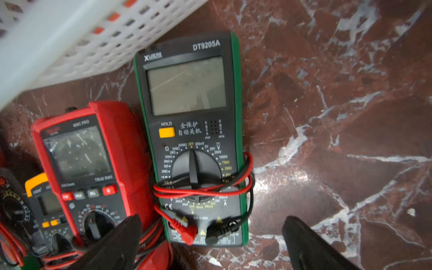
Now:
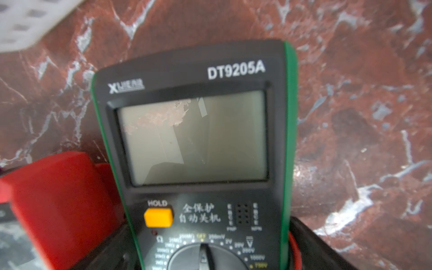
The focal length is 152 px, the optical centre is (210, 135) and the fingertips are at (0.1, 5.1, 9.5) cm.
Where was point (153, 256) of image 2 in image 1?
[162, 162]
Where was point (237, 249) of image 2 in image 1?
[211, 151]
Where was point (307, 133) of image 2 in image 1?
[259, 90]
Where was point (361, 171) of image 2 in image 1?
[296, 115]
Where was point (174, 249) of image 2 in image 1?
[175, 155]
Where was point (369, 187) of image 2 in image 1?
[303, 126]
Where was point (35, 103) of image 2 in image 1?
[95, 78]
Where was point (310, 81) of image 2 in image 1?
[257, 57]
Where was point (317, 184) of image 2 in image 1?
[269, 125]
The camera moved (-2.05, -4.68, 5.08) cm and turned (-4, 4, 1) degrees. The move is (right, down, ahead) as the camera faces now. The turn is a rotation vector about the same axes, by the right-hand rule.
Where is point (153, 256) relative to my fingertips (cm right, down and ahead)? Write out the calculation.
In image 1: (162, 162)
Lens distortion: small
Corrected for the turn = (162, 162) rotated by (4, -4, -1) degrees = (151, 153)
Disparity in y = 153 - 256 = -103 px
Pixels from centre = 153 - 135 = 18 px
Depth = (focal length * move down - pixels from centre * move ahead) / disparity = (152 * (-4.68) - 18 * 5.08) / (-103) = (-711.36 - 91.44) / (-103) = -802.8 / (-103) = 7.8 cm
Right of the camera ≈ -3.0 cm
Down from the camera ≈ 5.8 cm
From the fingertips = (right, down, depth) - fingertips = (-3.0, 5.8, 7.8) - (0.1, 5.1, 9.5) = (-3.1, 0.7, -1.7) cm
Would closing now pinch that exact spot? maybe
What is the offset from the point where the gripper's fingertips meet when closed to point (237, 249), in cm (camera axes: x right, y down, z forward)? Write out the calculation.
In image 1: (211, 151)
Lens distortion: small
Corrected for the turn = (211, 151) rotated by (4, -4, -1) degrees = (201, 140)
Disparity in y = 140 - 249 = -109 px
Pixels from centre = 140 - 135 = 5 px
Depth = (focal length * move down - pixels from centre * move ahead) / disparity = (152 * (-4.68) - 5 * 5.08) / (-109) = (-711.36 - 25.4) / (-109) = -736.76 / (-109) = 6.8 cm
Right of the camera ≈ 1.2 cm
Down from the camera ≈ 4.7 cm
From the fingertips = (right, down, depth) - fingertips = (1.2, 4.7, 6.8) - (0.1, 5.1, 9.5) = (1.1, -0.4, -2.7) cm
Would closing now pinch that exact spot? maybe
